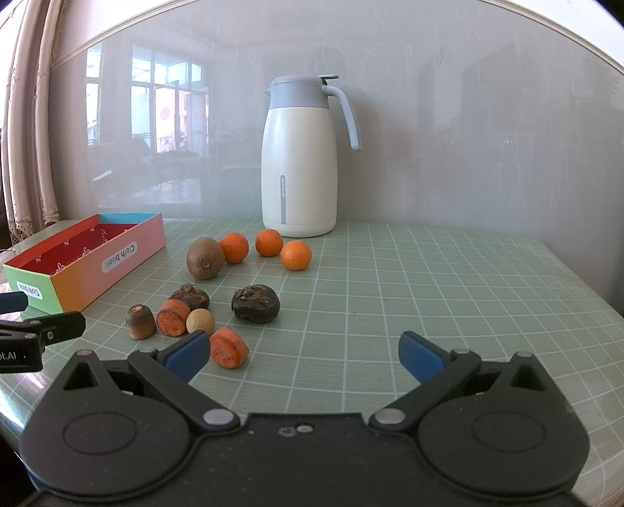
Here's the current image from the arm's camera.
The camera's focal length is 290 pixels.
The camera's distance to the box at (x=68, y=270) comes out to 24.5 cm.
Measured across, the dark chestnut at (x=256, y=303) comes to 4.5 cm.
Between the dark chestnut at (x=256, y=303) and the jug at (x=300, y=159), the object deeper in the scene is the jug.
